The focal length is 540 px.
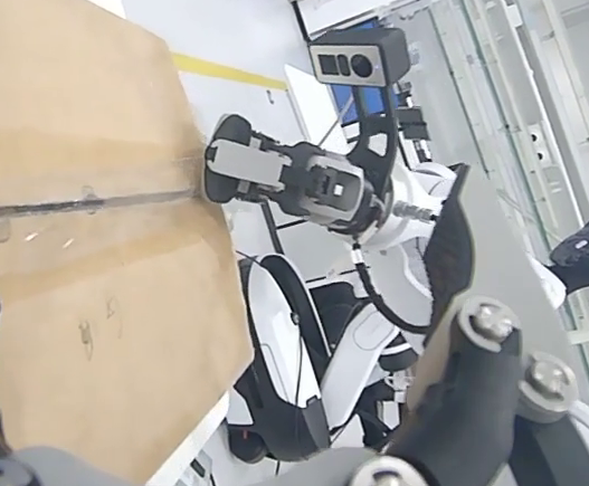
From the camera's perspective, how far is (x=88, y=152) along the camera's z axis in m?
0.24

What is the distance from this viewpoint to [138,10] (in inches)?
88.28

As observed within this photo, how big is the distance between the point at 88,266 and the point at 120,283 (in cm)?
2.4

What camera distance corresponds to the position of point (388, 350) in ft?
6.58

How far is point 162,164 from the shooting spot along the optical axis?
12.54 inches

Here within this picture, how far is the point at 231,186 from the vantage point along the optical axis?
0.35 metres

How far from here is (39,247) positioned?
0.653 ft

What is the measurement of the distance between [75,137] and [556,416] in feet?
0.70

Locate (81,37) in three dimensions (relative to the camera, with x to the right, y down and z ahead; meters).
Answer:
(-0.112, -0.109, 0.259)

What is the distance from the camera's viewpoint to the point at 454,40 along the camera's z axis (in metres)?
7.74

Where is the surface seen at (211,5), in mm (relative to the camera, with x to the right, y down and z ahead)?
(-523, -1579, 3337)

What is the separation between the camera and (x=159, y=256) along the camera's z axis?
0.946ft

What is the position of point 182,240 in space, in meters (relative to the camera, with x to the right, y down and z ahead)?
(-0.066, -0.001, 0.321)

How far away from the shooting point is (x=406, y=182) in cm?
42.4
